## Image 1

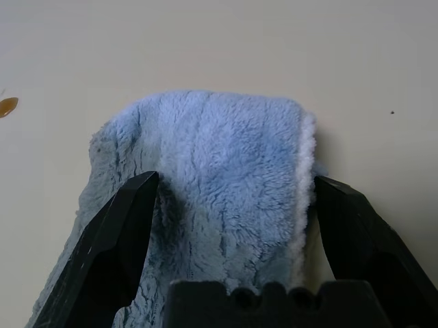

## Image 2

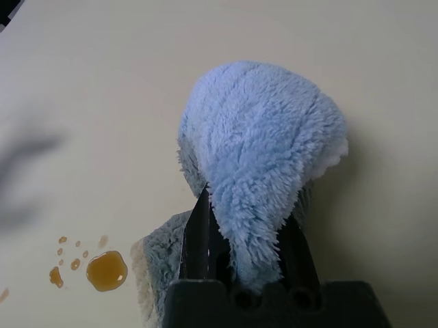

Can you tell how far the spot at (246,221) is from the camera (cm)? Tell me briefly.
I'd say 7.7 cm.
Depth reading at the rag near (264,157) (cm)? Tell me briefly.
The rag near (264,157) sits about 8.1 cm away.
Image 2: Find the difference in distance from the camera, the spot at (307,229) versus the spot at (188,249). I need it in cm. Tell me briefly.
Roughly 5.2 cm farther from the camera.
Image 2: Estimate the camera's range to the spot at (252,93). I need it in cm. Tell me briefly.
The camera is 8.9 cm from the spot at (252,93).
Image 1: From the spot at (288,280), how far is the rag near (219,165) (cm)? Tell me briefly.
Best guess: 5.5 cm.
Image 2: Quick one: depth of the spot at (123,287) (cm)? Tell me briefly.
It's 16.4 cm away.
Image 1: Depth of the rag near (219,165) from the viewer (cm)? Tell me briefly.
I'd estimate 11.8 cm.
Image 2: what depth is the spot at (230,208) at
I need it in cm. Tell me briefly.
Around 7.9 cm.
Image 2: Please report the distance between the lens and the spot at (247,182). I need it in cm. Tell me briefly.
The spot at (247,182) sits about 7.9 cm away.
